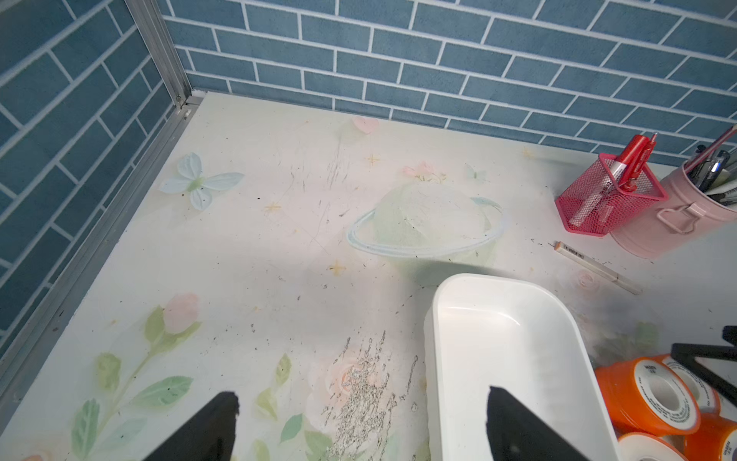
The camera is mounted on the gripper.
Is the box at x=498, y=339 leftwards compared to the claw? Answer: No
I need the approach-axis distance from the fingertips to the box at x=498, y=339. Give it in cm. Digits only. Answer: 18.5
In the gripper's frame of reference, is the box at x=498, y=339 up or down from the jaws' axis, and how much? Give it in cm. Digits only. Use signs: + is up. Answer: -16.5
